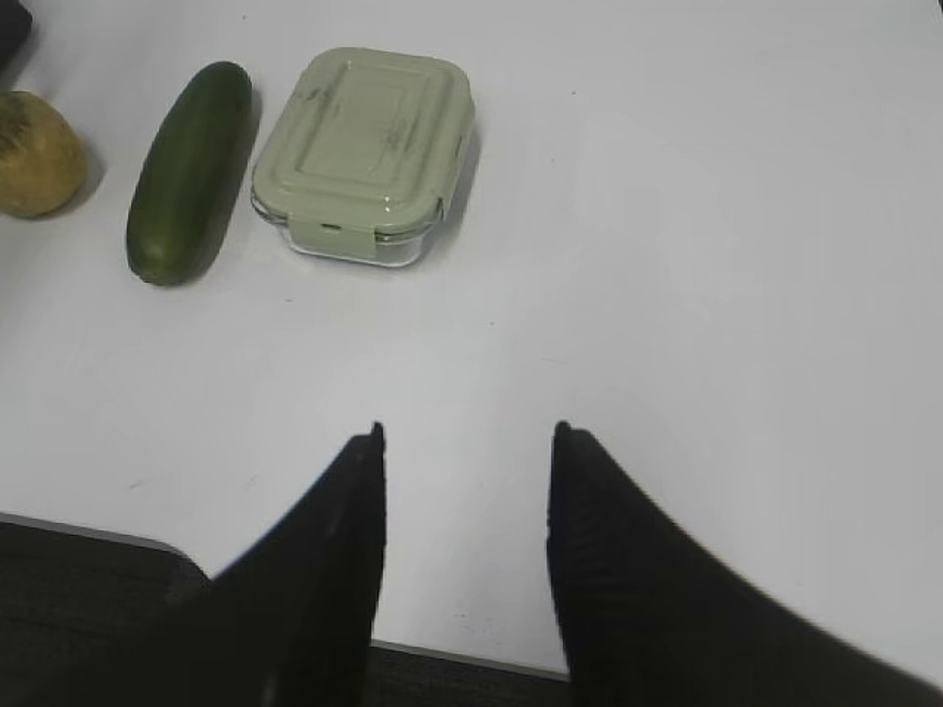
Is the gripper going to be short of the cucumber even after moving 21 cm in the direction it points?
Yes.
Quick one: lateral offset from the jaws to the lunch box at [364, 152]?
Left by 5.1 cm.
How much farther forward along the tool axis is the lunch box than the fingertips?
About 30.2 cm.
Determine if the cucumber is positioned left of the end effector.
Yes.
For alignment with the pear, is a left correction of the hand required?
Yes.
